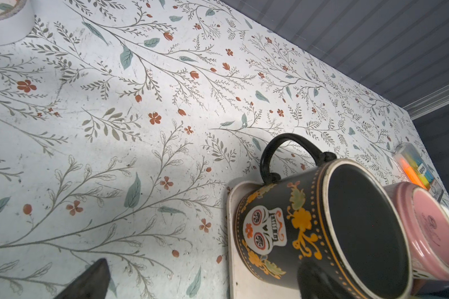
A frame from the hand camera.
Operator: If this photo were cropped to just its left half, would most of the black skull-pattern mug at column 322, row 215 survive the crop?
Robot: No.
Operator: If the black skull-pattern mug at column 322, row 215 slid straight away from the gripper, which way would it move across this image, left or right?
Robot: Right.
